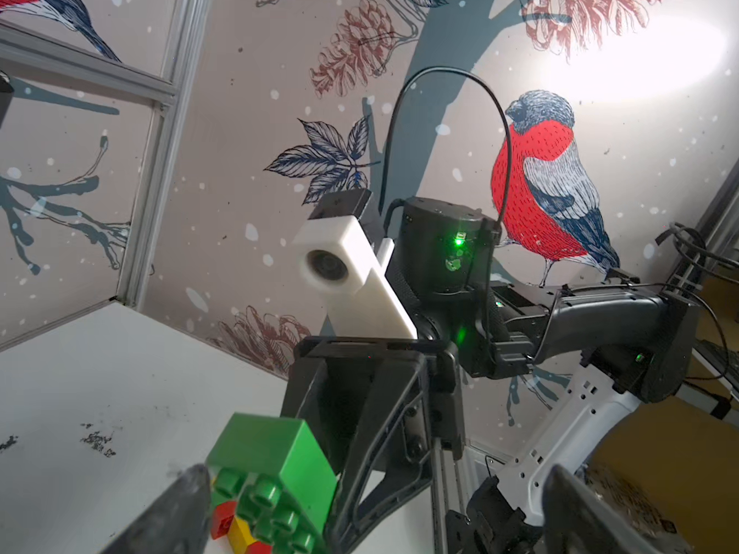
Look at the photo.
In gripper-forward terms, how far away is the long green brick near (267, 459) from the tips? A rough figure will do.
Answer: Approximately 19 mm.
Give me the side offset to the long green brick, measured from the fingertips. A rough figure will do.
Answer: For the long green brick: 34 mm to the left.
